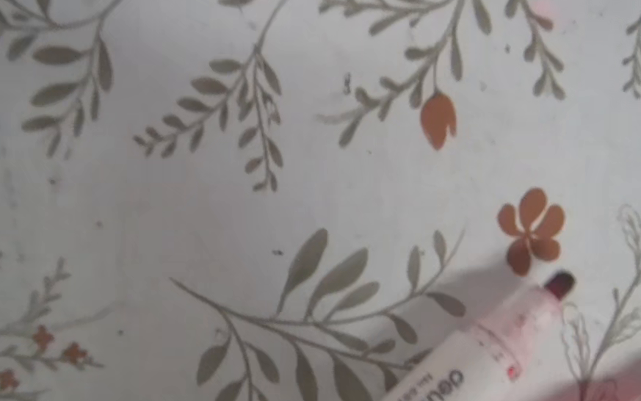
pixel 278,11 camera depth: 10.3 cm
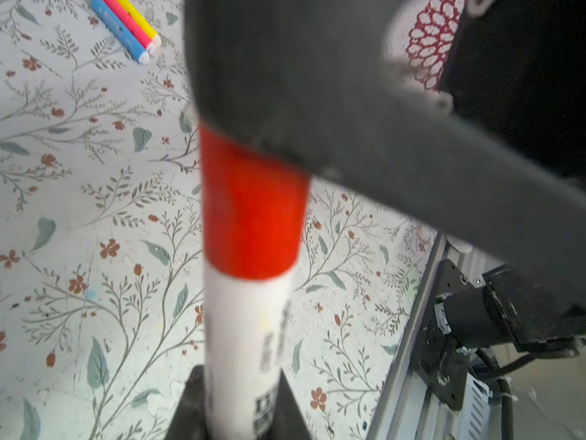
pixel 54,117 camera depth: 25.0 cm
